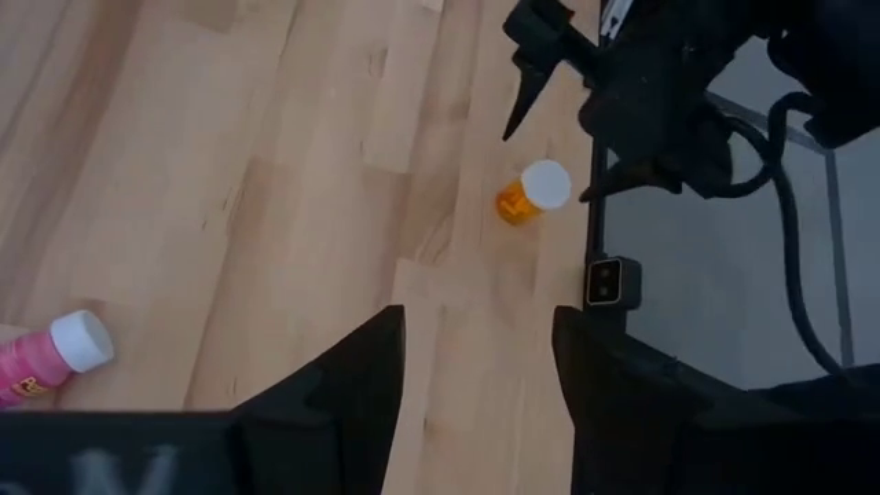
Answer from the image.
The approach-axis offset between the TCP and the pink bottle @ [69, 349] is 14.4 cm.
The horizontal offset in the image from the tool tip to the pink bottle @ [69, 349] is 24.8 cm to the left.
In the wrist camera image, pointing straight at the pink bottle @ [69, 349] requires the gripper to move down.
